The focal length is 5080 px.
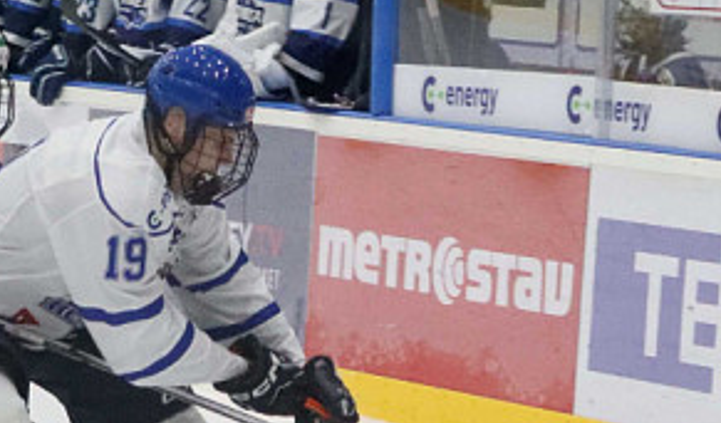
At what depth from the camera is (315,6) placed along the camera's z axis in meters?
14.2

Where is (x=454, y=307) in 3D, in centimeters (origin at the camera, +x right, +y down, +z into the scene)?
(24, 25, 1303)

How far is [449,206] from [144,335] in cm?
576

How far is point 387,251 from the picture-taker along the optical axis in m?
13.4

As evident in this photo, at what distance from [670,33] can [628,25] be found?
0.81ft

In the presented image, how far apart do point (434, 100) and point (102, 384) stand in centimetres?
565

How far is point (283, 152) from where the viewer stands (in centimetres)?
1402

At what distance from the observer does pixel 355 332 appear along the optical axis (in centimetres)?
1357

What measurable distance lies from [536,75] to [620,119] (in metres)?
0.50

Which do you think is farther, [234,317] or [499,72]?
[499,72]

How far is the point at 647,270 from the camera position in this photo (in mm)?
12040

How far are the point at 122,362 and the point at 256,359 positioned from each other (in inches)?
14.7

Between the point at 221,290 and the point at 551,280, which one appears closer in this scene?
the point at 221,290

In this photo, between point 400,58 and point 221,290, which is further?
point 400,58

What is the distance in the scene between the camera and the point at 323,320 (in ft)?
45.1

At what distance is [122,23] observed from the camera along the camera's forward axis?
1553cm

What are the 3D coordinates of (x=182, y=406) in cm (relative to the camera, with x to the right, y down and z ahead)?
(-28, 31, 804)

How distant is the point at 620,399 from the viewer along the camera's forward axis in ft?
39.9

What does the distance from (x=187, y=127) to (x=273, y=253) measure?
6.57 metres

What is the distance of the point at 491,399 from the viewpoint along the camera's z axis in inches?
505

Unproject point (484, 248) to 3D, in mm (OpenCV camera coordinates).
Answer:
(314, 94, 12876)
